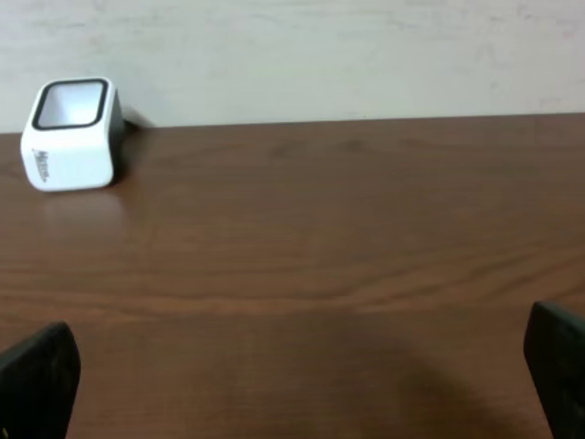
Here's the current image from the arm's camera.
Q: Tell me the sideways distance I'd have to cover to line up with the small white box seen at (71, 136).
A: 22.3 cm to the left
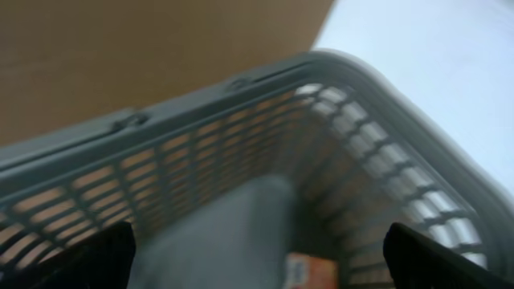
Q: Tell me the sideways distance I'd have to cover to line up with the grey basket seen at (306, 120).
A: 6.8 cm to the right
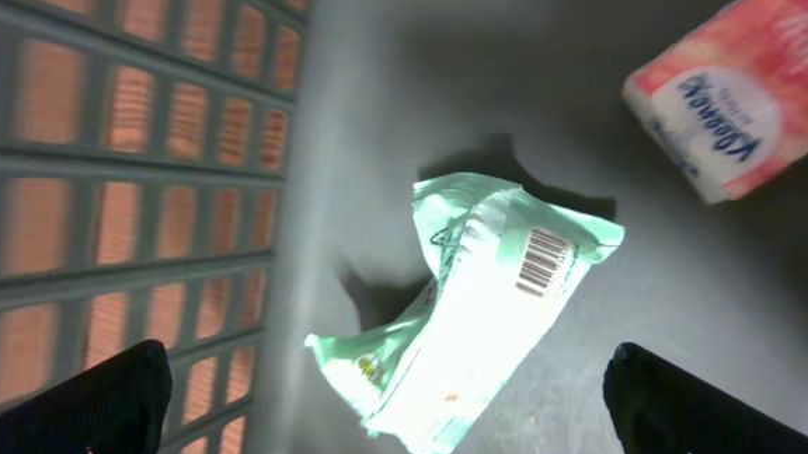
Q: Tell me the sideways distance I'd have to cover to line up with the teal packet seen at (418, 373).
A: 1.2 cm to the right
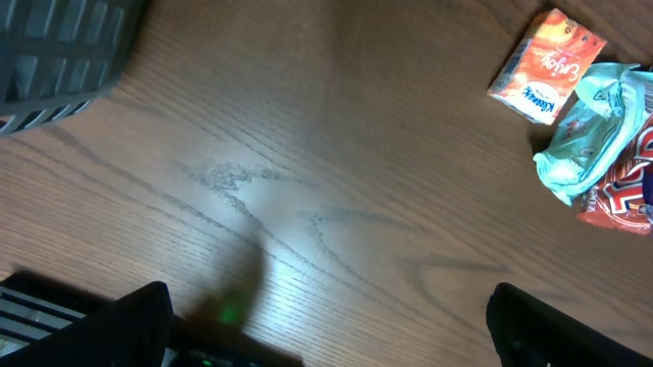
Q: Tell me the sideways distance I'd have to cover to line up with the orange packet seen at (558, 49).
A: 17.7 cm to the right
